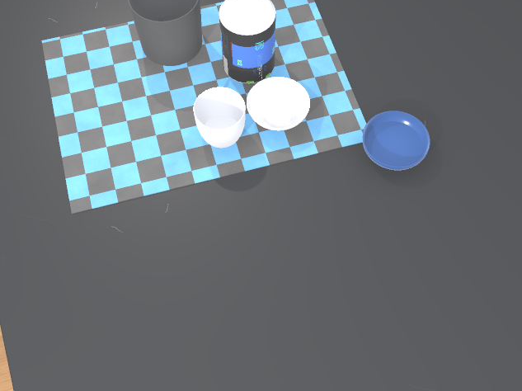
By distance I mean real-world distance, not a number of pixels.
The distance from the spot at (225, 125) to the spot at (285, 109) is 9 cm.
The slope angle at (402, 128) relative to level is 1°.
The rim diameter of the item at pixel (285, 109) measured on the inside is 8 cm.
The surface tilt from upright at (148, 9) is 3°.
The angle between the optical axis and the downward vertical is 28°.
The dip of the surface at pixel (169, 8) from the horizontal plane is 87°.
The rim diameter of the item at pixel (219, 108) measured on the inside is 6 cm.
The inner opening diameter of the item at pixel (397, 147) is 9 cm.
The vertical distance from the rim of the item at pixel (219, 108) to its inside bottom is 5 cm.
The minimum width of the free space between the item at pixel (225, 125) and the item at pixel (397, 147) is 16 cm.
